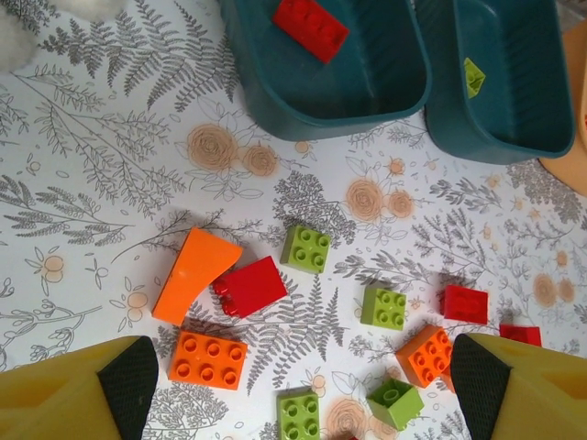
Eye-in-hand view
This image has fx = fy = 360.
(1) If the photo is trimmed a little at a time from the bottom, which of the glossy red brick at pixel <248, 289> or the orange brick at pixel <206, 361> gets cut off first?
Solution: The orange brick.
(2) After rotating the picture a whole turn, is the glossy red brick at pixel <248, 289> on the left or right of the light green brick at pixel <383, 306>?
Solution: Left.
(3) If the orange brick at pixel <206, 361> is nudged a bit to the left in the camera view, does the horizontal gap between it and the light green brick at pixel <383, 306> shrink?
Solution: No.
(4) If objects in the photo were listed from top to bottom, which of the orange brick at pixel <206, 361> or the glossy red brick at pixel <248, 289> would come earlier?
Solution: The glossy red brick.
